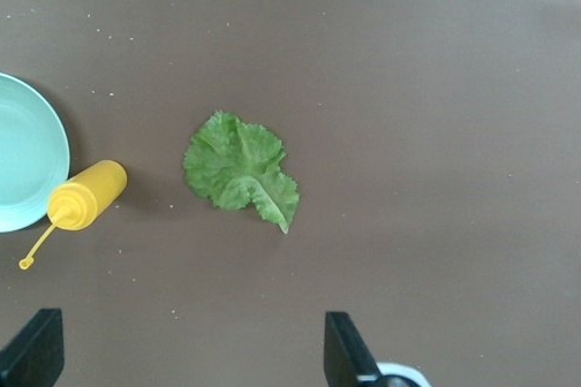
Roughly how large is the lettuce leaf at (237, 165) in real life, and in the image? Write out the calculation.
True size ≈ 14.4 cm
Edge pixels: (189, 146), (296, 189)
Size in pixels = sqrt((296 - 189)^2 + (189 - 146)^2) = 115 px
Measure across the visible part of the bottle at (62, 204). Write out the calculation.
True size ≈ 4.3 cm
Edge pixels: (53, 191), (79, 228)
Size in pixels = sqrt((79 - 53)^2 + (228 - 191)^2) = 45 px
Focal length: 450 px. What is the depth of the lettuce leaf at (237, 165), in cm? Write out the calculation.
Depth = focal length * true size / size in pixels = 450 * 14.4 / 115 = 56.3 cm
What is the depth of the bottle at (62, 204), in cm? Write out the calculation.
Depth = focal length * true size / size in pixels = 450 * 4.3 / 45 = 43.0 cm
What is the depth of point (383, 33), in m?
0.528
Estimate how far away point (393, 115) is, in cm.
54.4
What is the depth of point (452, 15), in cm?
52.3
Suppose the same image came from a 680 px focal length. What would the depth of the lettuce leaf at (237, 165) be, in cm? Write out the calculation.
Depth = focal length * true size / size in pixels = 680 * 14.4 / 115 = 85.1 cm
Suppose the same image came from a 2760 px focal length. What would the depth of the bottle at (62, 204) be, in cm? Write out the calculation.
Depth = focal length * true size / size in pixels = 2760 * 4.3 / 45 = 263.7 cm
